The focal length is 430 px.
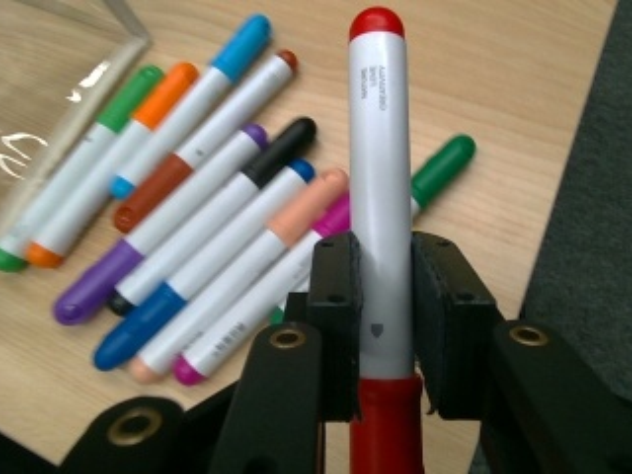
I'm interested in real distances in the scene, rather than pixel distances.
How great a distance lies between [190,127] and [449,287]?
0.201 m

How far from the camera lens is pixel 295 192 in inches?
8.56

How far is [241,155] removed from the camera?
0.228 meters

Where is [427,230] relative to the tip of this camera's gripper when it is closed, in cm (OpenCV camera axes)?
(4.0, -1.0, 10.3)

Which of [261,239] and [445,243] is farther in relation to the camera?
[261,239]

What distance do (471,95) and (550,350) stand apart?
0.677 feet

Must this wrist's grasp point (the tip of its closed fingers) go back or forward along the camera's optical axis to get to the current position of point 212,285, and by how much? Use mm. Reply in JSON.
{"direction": "forward", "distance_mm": 93}

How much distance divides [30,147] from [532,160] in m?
0.283

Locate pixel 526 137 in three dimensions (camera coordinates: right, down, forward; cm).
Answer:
(11.4, -5.4, 22.5)

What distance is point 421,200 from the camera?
20.6cm

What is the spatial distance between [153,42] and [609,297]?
2.929ft

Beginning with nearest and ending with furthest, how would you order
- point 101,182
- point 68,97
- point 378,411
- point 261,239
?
point 378,411, point 261,239, point 101,182, point 68,97

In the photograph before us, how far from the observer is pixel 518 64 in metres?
0.242

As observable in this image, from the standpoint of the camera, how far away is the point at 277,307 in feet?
0.663

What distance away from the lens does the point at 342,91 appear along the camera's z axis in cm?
24.9

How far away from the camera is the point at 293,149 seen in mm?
225

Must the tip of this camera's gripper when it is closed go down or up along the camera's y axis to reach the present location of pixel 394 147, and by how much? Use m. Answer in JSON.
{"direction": "up", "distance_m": 0.031}

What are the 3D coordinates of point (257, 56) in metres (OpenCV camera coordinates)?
(-0.035, -0.111, 0.265)

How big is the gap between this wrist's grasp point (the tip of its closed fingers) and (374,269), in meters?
0.005

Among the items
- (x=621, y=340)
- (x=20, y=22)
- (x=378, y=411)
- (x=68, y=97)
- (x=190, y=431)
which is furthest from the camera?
(x=621, y=340)

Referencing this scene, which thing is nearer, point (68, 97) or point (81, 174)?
point (81, 174)

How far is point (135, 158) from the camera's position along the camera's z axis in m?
0.234

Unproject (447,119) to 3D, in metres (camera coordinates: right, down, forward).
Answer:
(0.074, -0.066, 0.235)

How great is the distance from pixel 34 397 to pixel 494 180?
0.248 m

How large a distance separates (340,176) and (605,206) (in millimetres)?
887

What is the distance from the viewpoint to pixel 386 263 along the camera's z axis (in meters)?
0.106

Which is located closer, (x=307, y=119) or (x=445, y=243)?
(x=445, y=243)
